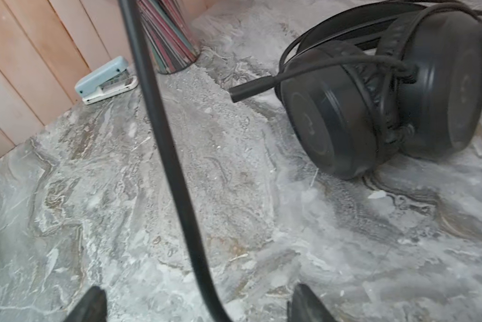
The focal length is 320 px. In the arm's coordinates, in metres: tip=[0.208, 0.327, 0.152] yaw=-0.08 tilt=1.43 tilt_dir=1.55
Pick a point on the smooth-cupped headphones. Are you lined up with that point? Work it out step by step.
Smooth-cupped headphones: at (368, 107)
Going straight down, the gripper lands: below the image
Error right in the image ≈ 0.101 m
Error up in the image ≈ 0.125 m
Image right, in the arm's axes = (cos(yaw), sin(yaw)) = (cos(-0.08), sin(-0.08)) = (0.997, -0.080)
Image up, in the arm's axes = (-sin(yaw), cos(yaw)) = (0.080, 0.997)
Move = error right × image right + error up × image up = 0.101 × (0.997, -0.080) + 0.125 × (0.080, 0.997) = (0.111, 0.117) m
Target = tip + move = (0.208, 0.327) + (0.111, 0.117) = (0.319, 0.444) m
Length of the move = √(0.111² + 0.117²) = 0.161 m
Lined up (within 0.02 m)? 0.161 ≥ 0.02, so no
